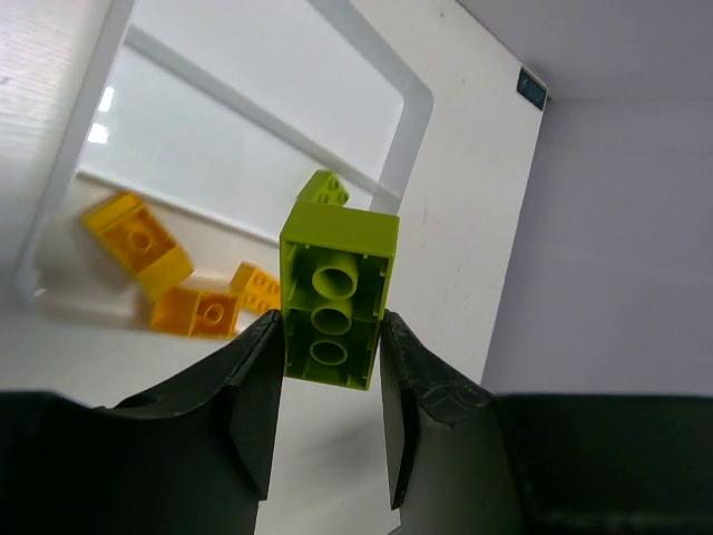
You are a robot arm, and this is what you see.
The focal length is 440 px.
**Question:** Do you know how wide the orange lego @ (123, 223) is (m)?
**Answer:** 0.031 m

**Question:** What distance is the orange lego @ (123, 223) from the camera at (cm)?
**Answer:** 24.7 cm

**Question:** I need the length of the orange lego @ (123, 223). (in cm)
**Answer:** 5.9 cm

